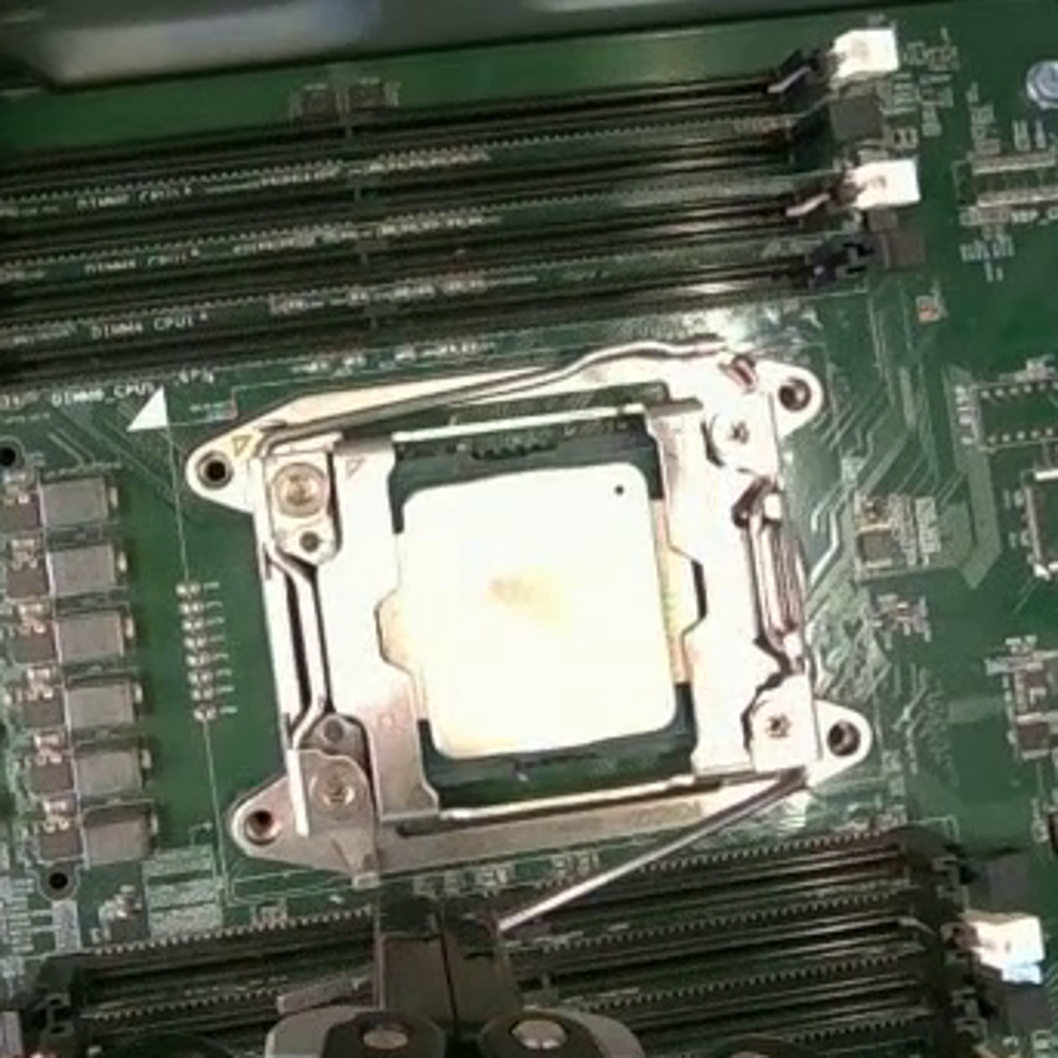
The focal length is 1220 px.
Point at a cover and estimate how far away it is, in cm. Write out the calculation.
Location: (334, 624)
Opposite edges: (269, 648), (791, 567)
Size in pixels = √((791 - 269)² + (648 - 567)²) = 528 px
Real size ≈ 8.3 cm
Distance from the camera = focal length × real size / size in pixels = 1220 × 8.3 / 528 = 19.2 cm
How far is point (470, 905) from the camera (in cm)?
19.1
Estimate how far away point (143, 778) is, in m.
0.18
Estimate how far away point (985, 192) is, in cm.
20.2
